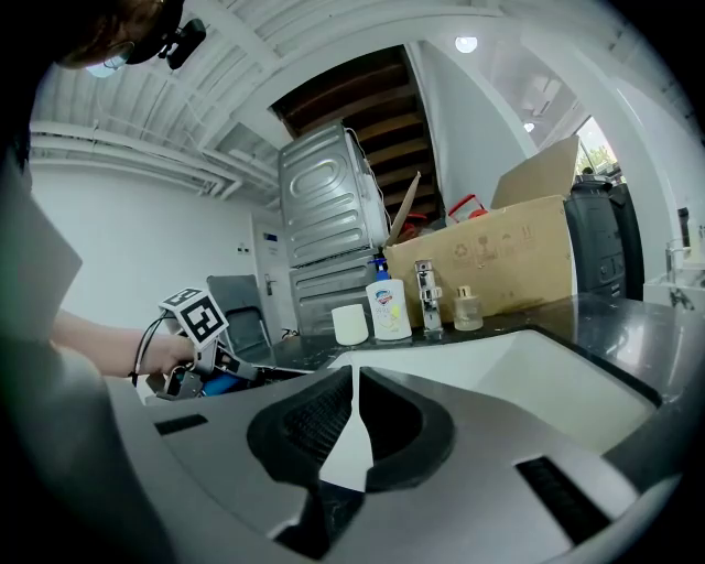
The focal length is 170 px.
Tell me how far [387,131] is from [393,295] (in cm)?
179.8

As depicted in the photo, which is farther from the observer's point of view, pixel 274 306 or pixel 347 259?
pixel 274 306

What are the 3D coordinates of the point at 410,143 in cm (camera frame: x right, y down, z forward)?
(59.2, -151.2, 145.4)

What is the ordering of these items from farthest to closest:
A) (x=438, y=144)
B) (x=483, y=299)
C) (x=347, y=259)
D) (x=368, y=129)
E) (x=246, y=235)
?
(x=246, y=235), (x=438, y=144), (x=368, y=129), (x=347, y=259), (x=483, y=299)

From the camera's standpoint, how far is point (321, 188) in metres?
0.827

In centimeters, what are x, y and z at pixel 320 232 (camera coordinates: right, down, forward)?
(-18.6, -26.1, 84.0)

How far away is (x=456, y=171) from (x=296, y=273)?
5.844 feet

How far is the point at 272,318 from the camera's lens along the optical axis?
2409 mm

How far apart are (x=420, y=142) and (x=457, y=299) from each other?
1.944 metres

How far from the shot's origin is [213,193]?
1.661 metres

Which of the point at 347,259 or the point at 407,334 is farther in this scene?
the point at 347,259

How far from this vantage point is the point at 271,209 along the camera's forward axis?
270.2 cm

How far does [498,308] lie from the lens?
0.359 metres

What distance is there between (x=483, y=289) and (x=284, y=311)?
2.796m

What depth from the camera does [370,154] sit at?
5.213 ft

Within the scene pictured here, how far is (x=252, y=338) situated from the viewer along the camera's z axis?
5.947 feet

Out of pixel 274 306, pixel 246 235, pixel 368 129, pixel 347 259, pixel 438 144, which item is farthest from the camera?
pixel 274 306

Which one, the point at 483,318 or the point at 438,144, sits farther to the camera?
the point at 438,144

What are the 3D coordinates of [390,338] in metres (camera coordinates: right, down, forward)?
(0.085, 0.136, 0.390)

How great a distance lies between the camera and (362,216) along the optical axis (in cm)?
76.5

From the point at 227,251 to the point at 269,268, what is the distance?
2.383ft

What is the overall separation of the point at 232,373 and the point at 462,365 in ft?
1.266

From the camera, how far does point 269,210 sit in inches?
105.10
